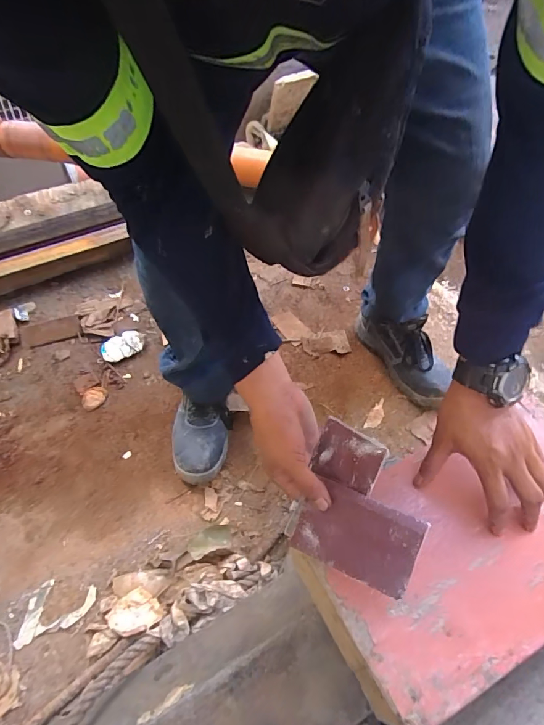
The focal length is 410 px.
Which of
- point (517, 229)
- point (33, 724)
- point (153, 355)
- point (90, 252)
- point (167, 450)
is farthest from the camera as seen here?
point (90, 252)

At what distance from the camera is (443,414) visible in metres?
0.460

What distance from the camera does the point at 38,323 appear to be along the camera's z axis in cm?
102.4

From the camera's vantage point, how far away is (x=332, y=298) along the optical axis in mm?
1119

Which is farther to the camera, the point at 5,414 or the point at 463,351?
the point at 5,414

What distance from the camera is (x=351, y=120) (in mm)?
337

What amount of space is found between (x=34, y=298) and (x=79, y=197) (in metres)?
0.444

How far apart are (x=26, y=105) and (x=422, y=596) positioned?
1.721 feet

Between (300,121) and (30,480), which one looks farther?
(30,480)

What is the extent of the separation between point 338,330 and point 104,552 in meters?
0.721

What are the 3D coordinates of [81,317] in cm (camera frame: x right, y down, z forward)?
(-46.5, -10.5, 101.0)

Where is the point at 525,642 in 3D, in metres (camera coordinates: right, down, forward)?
(0.241, 0.267, 0.377)

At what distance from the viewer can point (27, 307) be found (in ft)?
3.445

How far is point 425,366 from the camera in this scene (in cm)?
89.7

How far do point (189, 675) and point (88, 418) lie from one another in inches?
21.61

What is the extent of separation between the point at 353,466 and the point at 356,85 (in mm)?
332

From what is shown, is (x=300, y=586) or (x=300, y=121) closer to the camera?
(x=300, y=121)

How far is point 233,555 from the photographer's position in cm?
70.3

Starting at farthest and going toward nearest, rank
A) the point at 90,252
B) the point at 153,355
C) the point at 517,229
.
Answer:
the point at 90,252
the point at 153,355
the point at 517,229

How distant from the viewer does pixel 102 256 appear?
1.139 m

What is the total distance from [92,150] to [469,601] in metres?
0.525

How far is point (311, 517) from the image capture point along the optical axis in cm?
41.9

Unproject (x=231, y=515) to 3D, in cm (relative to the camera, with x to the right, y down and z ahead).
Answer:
(-7.8, 29.6, 76.8)
